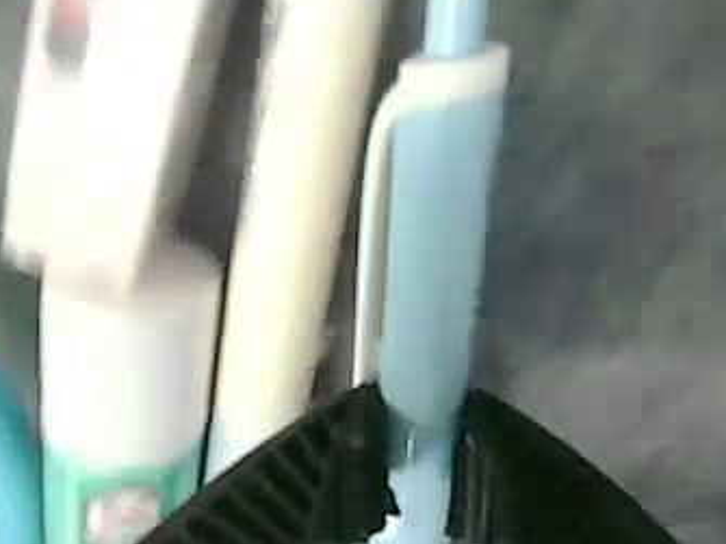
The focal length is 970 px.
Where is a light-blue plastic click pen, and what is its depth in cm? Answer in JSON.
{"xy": [428, 245], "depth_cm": 11.2}
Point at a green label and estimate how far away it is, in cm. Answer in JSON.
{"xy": [122, 523], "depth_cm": 12.7}
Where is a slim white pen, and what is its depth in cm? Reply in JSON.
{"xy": [306, 137], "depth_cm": 11.2}
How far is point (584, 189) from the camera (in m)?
0.120
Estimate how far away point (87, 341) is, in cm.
11.6
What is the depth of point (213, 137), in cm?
11.9
